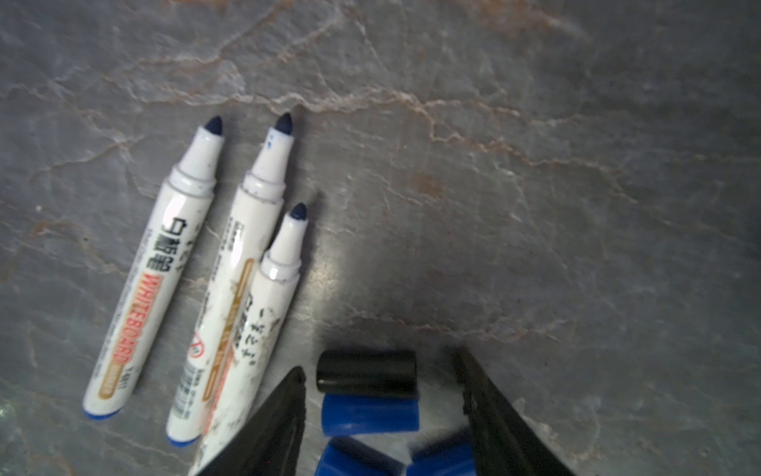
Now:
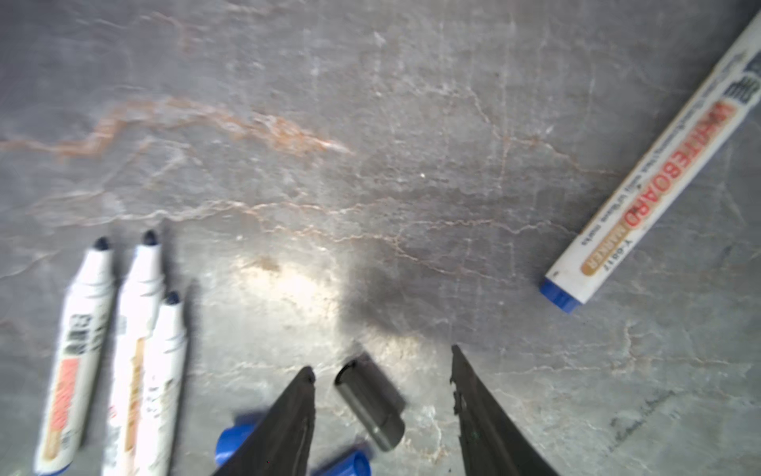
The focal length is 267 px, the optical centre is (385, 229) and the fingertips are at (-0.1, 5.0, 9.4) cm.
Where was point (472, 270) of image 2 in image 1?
[711, 226]
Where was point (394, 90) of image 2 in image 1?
out of view
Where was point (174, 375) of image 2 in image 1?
[281, 315]
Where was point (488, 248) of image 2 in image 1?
[744, 199]
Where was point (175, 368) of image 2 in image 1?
[283, 306]
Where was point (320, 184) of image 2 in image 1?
[530, 80]
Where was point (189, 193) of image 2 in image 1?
[339, 74]
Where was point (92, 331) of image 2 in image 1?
[182, 243]
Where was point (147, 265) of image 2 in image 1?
[275, 161]
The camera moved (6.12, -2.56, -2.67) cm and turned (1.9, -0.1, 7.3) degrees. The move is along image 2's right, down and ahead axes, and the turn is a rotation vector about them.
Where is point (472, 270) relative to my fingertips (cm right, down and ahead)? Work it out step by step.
Same point in image 1: (711, 226)
Lens distortion: small
Without the rotation = (711, 226) rotated by (-1.9, 0.1, -7.3) degrees = (709, 193)
Shift in x = 709 - 472 = 237 px
Pixels from centre = 709 - 385 = 324 px
Depth = (focal length * move right - pixels from centre * move ahead) / shift = (267 * 6.12 - 324 * (-2.67)) / 237 = (1634.04 - (-865.08)) / 237 = 2499.12 / 237 = 10.5 cm
Right of the camera = (x - centre x) * depth / focal length = (472 - 385) * 10.5 / 267 = 3.4 cm
Down from the camera = (y - centre y) * depth / focal length = (270 - 229) * 10.5 / 267 = 1.6 cm
Offset = (right, down, depth) - fingertips = (3.4, 1.6, 10.5) - (-0.1, 5.0, 9.4) = (3.5, -3.4, 1.1) cm
Is that point where the fingertips would close? no
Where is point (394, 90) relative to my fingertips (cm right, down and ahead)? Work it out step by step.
Same point in image 1: out of view, so can't triangulate
Estimated depth ≈ 9.5 cm
Right of the camera ≈ 0.3 cm
Down from the camera ≈ -4.6 cm
Offset = (right, down, depth) - fingertips = (0.3, -4.6, 9.5) - (-0.1, 5.0, 9.4) = (0.4, -9.6, 0.1) cm
Is that point where the fingertips would close? no
